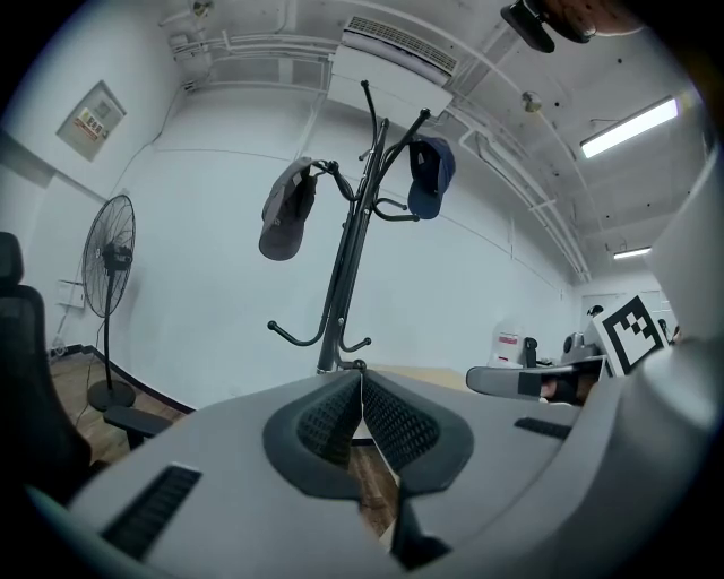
Q1. Estimate how far from the lens the blue cap near (430, 174) is. (Unit: centimetres) Round it. Spell it out.
A1. forty-seven centimetres

Q2. Range to the grey cap near (285, 213), in centimetres? Round it. Spell it out.
A2. forty-four centimetres

Q3. Give me the depth of pixel (367, 335). (Unit: centimetres) Round it. Spell it out.
A3. one hundred twenty-seven centimetres

